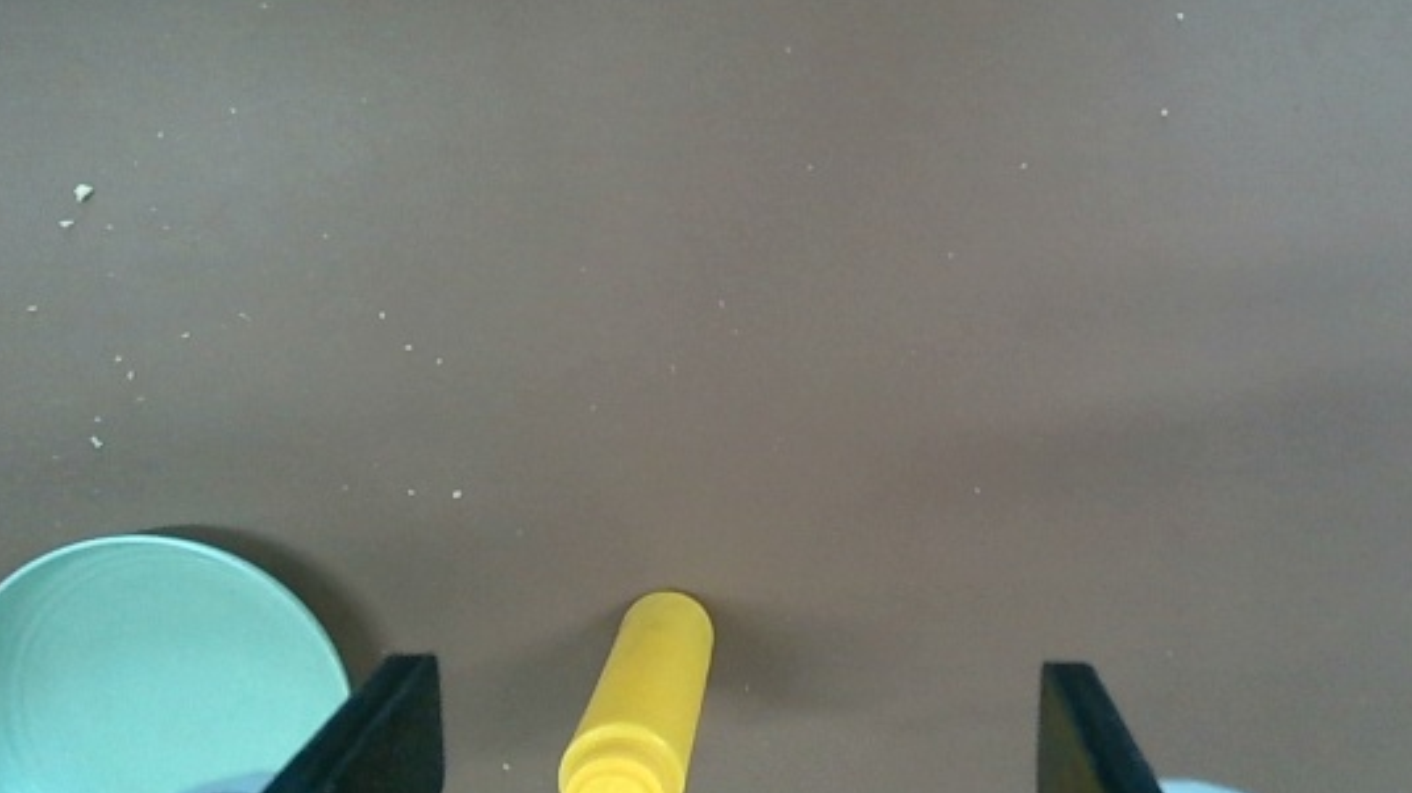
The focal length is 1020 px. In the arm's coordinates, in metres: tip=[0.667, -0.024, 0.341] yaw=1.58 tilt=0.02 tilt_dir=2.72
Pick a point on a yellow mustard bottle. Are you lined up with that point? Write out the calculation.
Yellow mustard bottle: pixel (633, 744)
Where the gripper would land: (783, 367)
Gap right in the image ≈ -0.057 m
Gap up in the image ≈ -0.123 m
Image right, in the arm's axes = (cos(yaw), sin(yaw)) = (cos(1.58), sin(1.58)) = (-0.009, 1.000)
Image up, in the arm's axes = (-sin(yaw), cos(yaw)) = (-1.000, -0.009)
Move = gap right * image right + gap up * image up = -0.057 * (-0.009, 1.000) + (-0.123) * (-1.000, -0.009) = (0.124, -0.056) m
Target = tip + move = (0.667, -0.024) + (0.124, -0.056) = (0.791, -0.080) m
Length of the move = sqrt(0.124^2 + (-0.056)^2) = 0.136 m
Lined up (within 0.02 m)? 0.136 >= 0.02, so no
